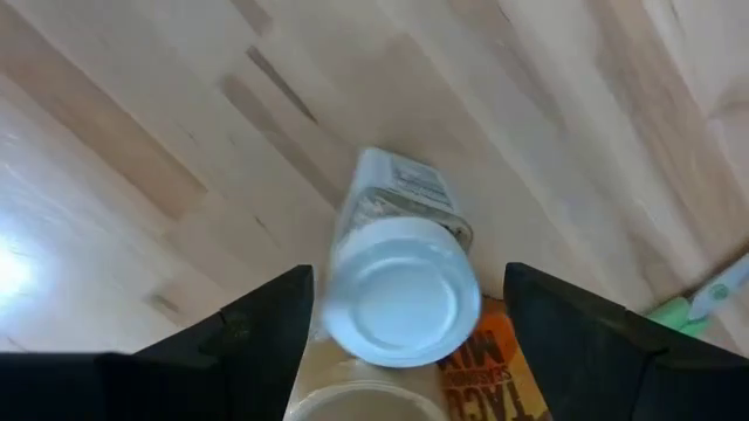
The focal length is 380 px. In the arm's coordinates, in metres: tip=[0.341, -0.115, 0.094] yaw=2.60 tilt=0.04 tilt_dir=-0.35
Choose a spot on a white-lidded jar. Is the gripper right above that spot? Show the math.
White-lidded jar: at (398, 291)
Going straight down, the gripper lands at: (412, 279)
Gap right in the image ≈ -0.004 m
Gap up in the image ≈ 0.001 m
Image right, in the arm's axes = (cos(yaw), sin(yaw)) = (cos(2.60), sin(2.60)) = (-0.857, 0.516)
Image up, in the arm's axes = (-sin(yaw), cos(yaw)) = (-0.516, -0.857)
Move = gap right × image right + gap up × image up = -0.004 × (-0.857, 0.516) + 0.001 × (-0.516, -0.857) = (0.003, -0.003) m
New position = tip + move = (0.341, -0.115) + (0.003, -0.003) = (0.344, -0.118) m
Distance to move = √(0.003² + (-0.003)²) = 0.004 m
Lined up (within 0.02 m)? 0.004 < 0.02, so yes
